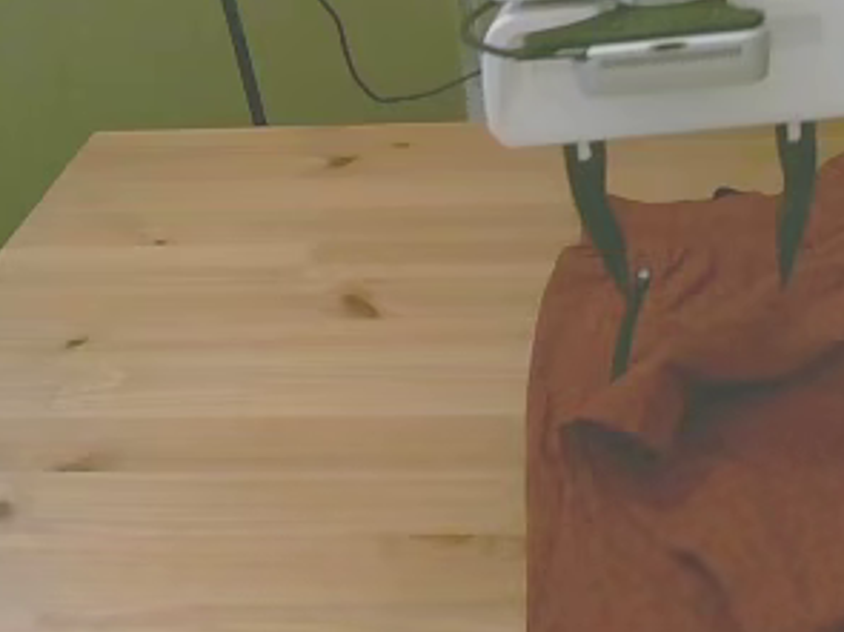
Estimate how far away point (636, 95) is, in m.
0.565
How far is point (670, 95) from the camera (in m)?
0.563
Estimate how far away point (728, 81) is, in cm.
55.8
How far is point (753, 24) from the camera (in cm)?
54.7
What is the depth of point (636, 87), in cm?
56.3
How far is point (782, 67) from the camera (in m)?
0.552
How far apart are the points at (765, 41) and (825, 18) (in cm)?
3.0
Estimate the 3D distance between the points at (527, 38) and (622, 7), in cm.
5.0
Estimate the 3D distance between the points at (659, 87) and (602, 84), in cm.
2.9
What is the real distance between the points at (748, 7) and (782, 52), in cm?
2.9
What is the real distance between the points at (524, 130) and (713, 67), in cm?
10.1
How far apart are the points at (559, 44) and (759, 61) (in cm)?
9.9
